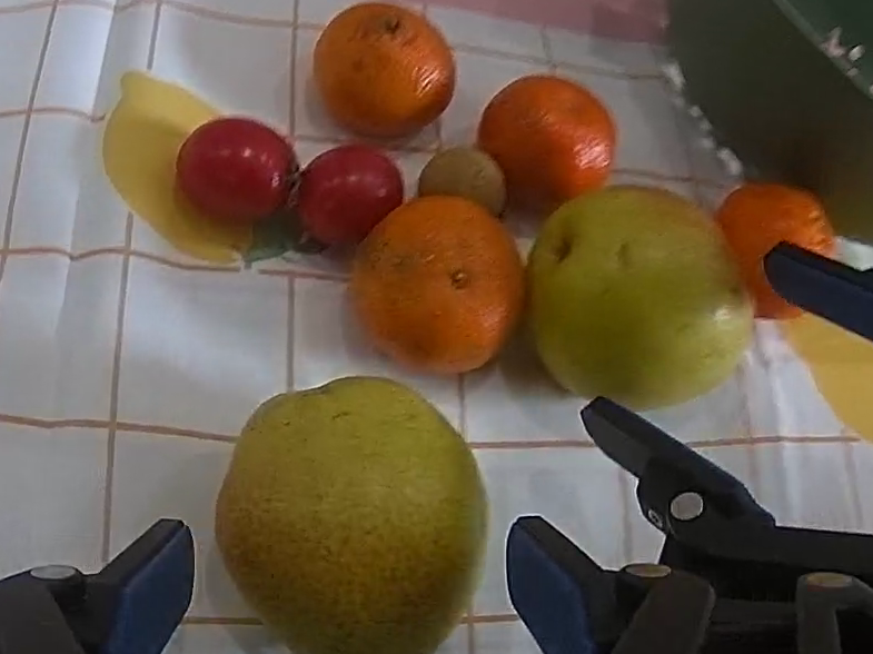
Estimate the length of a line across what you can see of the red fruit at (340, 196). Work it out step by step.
Actual span ≈ 3.1 cm
Edge pixels: (305, 230), (385, 156)
Apparent span = √((385 − 305)² + (230 − 156)²) = 109 px
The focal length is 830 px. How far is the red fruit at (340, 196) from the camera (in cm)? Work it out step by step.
Depth = focal length × actual span / apparent span = 830 × 3.1 / 109 = 23.6 cm
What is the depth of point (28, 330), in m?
0.213
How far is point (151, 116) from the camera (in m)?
0.248
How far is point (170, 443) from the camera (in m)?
0.212
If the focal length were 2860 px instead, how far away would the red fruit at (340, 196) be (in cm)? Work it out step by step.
Depth = focal length × actual span / apparent span = 2860 × 3.1 / 109 = 81.3 cm
